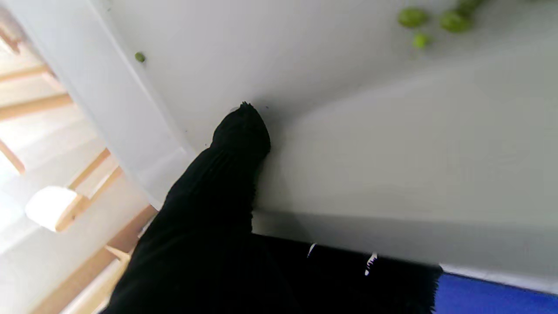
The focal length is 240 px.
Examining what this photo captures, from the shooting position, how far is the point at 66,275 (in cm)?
27.1

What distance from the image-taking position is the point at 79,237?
294 mm

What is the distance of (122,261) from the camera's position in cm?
31.3

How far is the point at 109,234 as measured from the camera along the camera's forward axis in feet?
1.037

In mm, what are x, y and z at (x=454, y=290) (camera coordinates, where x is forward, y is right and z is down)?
(153, 118, 85)

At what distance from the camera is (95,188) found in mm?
328

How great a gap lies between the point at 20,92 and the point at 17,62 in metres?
0.048

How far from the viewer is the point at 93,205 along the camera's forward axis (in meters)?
0.318

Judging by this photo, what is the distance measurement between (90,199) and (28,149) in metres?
0.096

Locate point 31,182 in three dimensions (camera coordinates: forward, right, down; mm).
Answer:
(286, -295, 27)

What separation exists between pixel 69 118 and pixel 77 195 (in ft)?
0.392

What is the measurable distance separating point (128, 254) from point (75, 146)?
0.559 feet

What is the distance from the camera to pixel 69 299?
0.869 feet

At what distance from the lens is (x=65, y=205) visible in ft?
0.973

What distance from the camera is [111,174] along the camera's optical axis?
0.350m

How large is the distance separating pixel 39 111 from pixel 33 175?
3.64 inches

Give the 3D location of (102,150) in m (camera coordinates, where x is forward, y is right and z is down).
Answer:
(0.359, -0.258, -0.015)
